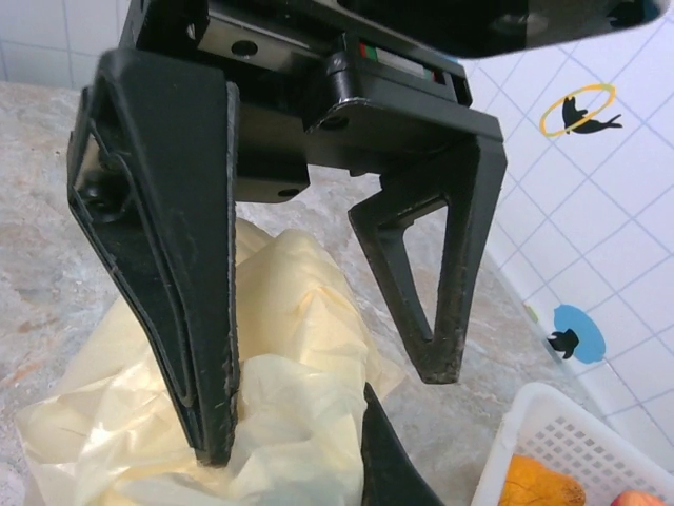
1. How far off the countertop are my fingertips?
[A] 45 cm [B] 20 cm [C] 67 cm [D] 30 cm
[D]
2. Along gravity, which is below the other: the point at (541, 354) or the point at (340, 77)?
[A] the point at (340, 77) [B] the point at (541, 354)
[B]
